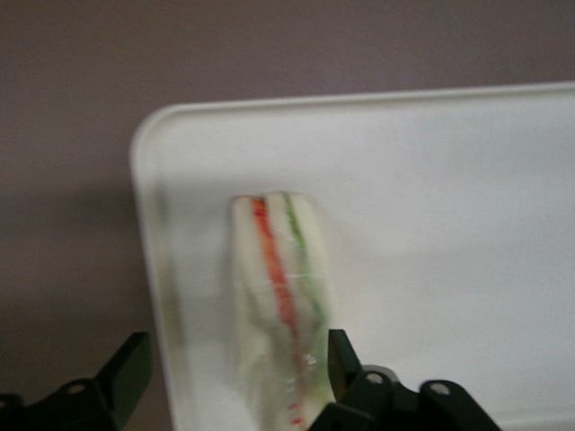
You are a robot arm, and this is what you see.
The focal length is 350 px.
Query: For the cream tray at (449, 225) and the sandwich at (279, 297), how much farther from the camera is the first? Report lengths in centimetres. Roughly is fine. Number only.
Result: 5
Query: Can you tell me which is farther away, the spot at pixel (373, 398) or the spot at pixel (471, 74)?
Result: spot at pixel (471, 74)
Query: When you look at this picture and think about how far things are from the camera, which would you say is nearer, the spot at pixel (112, 404) or the spot at pixel (66, 169)?
Result: spot at pixel (112, 404)
